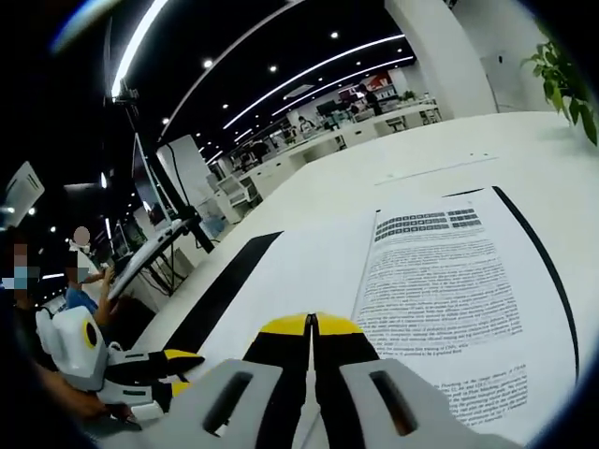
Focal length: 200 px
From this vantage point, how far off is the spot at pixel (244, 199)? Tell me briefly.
9.9 feet.
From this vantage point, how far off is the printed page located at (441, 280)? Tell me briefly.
0.4 feet.
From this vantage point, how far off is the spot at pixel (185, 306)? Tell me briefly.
1.0 feet.
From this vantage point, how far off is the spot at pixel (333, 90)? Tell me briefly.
16.9 feet.
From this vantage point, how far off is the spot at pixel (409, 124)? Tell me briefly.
12.0 feet.
